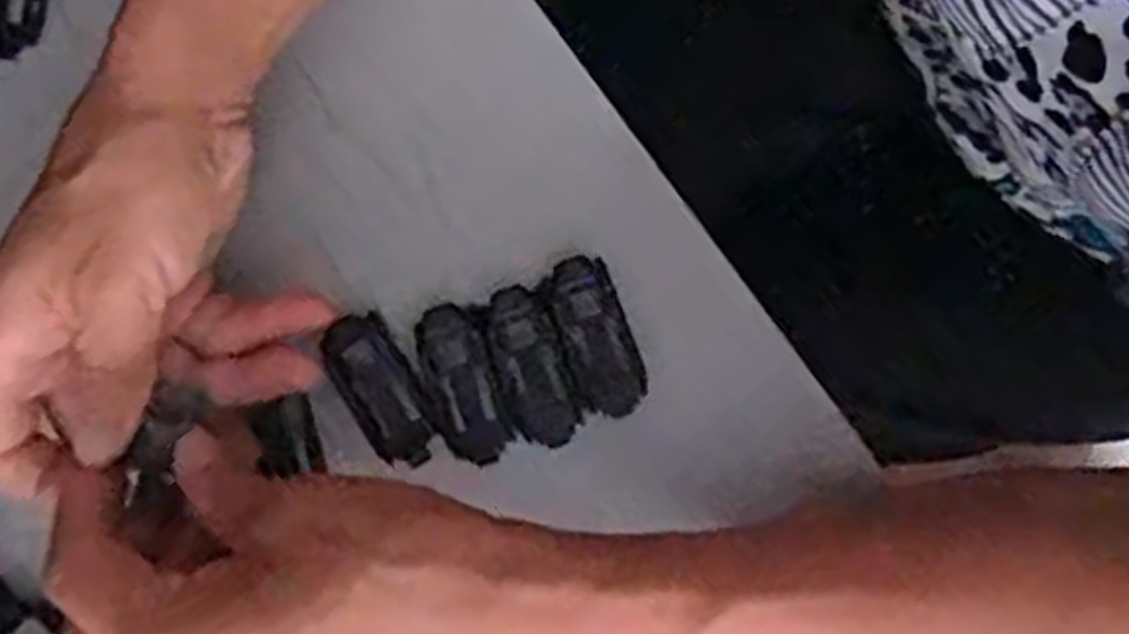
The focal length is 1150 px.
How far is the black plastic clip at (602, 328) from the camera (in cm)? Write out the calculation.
Edges: (566, 259), (626, 417)
Real size ≈ 5.4 cm
Size in pixels = √((626 - 566)² + (417 - 259)²) = 169 px
Depth = focal length × real size / size in pixels = 1150 × 5.4 / 169 = 36.7 cm
